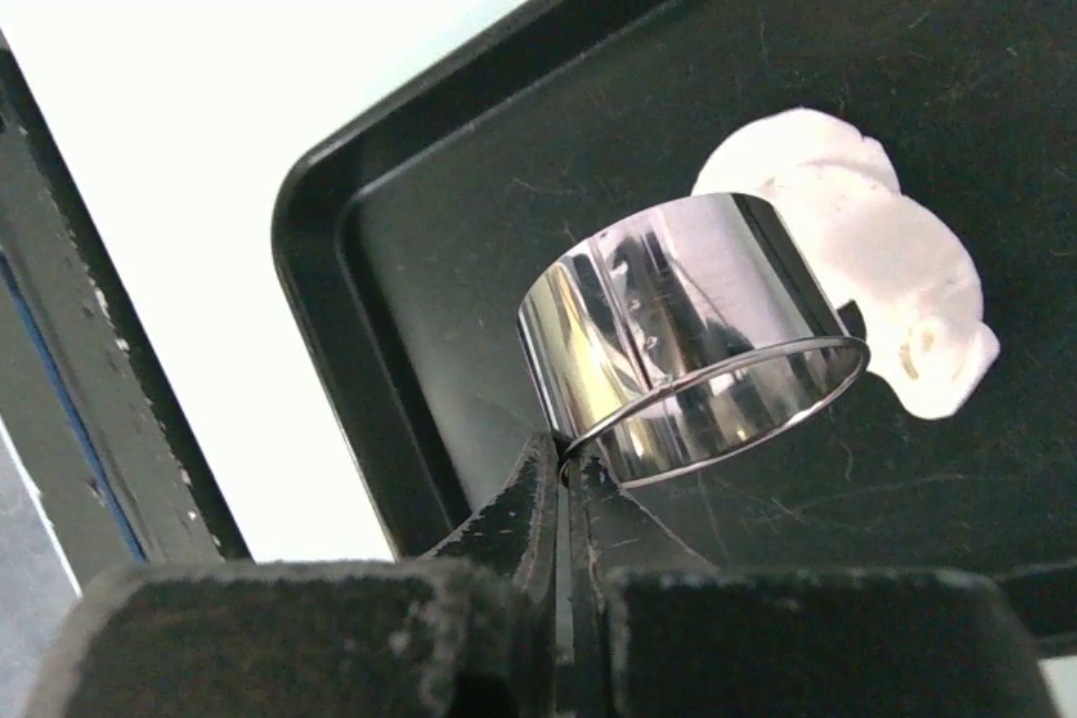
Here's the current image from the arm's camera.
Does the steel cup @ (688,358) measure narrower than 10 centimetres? Yep.
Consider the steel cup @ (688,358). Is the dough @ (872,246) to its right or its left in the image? right
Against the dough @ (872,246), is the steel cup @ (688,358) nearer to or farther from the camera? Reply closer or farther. closer
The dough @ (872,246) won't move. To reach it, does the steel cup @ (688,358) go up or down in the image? up
